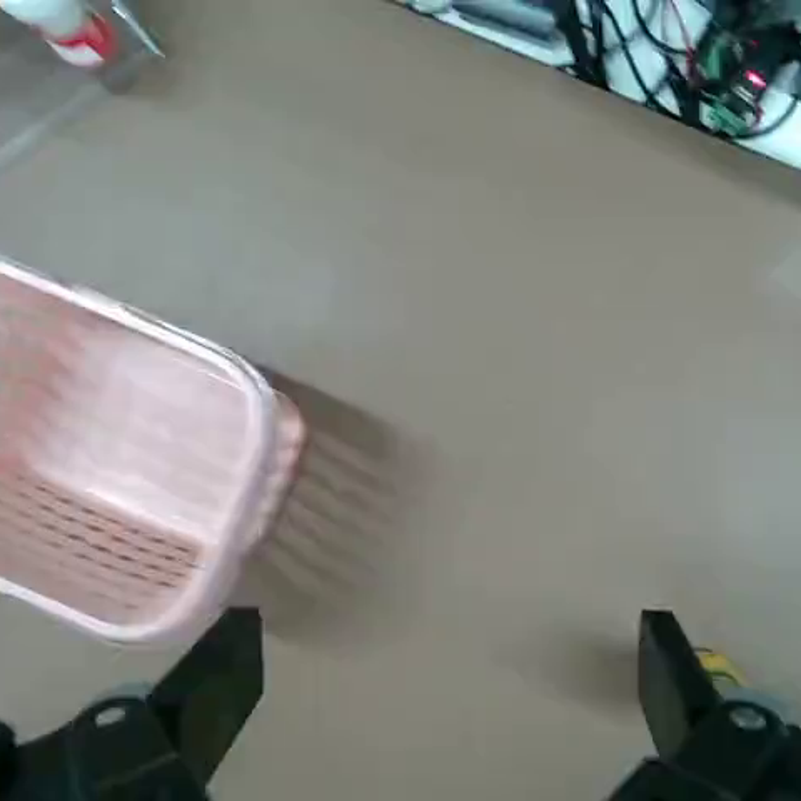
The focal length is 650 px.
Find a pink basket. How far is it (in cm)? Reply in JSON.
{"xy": [124, 451], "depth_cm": 57.4}
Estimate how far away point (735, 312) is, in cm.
58.5
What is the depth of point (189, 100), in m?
0.59
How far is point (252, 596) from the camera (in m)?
0.58
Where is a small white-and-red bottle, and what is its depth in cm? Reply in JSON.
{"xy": [79, 34], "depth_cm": 51.8}
